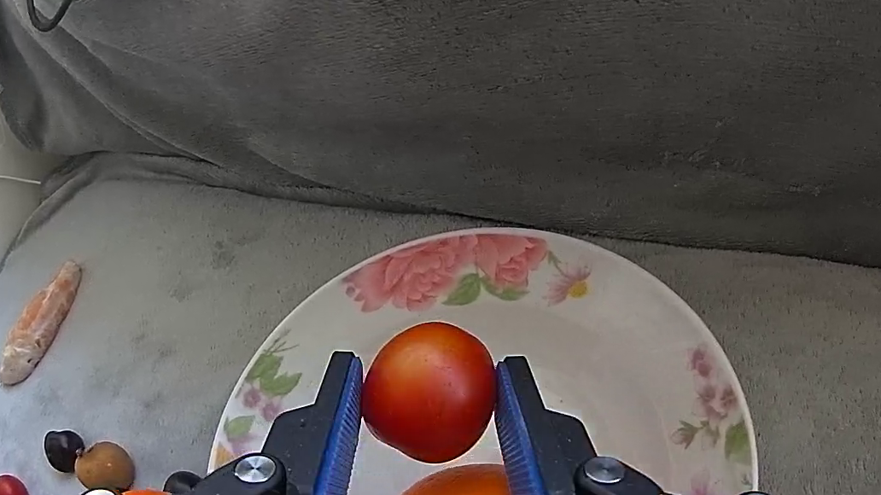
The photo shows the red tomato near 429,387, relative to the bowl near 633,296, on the left.
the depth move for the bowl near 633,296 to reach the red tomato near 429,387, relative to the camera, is closer
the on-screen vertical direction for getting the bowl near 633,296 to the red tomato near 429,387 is down
